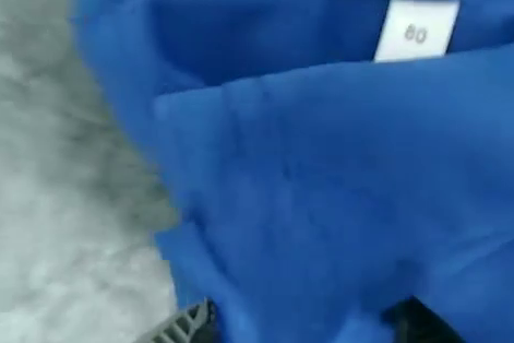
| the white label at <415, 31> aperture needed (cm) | 1.4 |
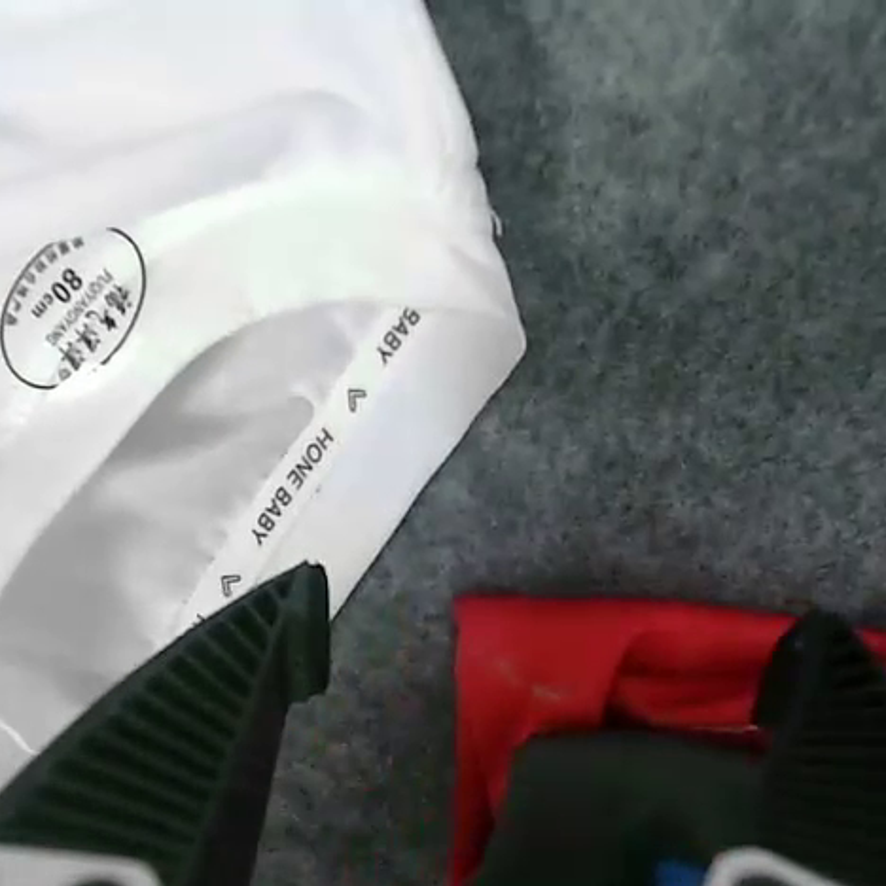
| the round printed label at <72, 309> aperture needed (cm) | 3.2 |
